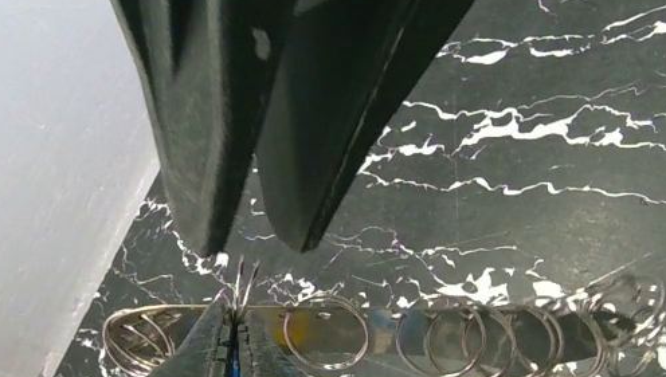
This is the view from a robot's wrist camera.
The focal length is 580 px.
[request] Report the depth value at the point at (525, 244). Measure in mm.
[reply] About 318 mm from the camera.
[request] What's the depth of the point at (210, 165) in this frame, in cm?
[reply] The point at (210, 165) sits about 10.7 cm away.
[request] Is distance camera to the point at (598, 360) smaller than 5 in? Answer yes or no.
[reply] No.
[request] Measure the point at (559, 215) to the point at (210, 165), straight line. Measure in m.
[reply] 0.249 m or so.
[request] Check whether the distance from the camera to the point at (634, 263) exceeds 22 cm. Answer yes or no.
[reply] Yes.
